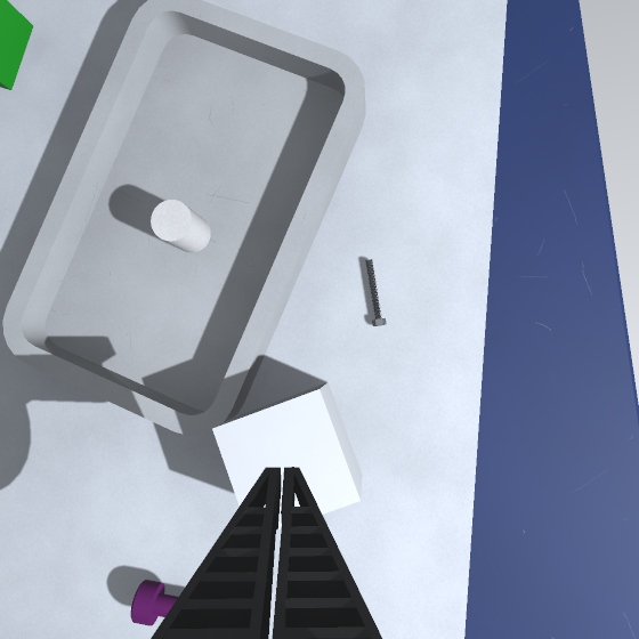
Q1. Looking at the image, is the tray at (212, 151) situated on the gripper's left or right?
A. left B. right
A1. A

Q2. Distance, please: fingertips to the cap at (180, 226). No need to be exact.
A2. 4 in

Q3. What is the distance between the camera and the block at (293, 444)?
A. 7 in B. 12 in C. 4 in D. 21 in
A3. A

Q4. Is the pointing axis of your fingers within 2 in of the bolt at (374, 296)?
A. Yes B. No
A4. A

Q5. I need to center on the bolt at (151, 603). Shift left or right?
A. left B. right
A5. A

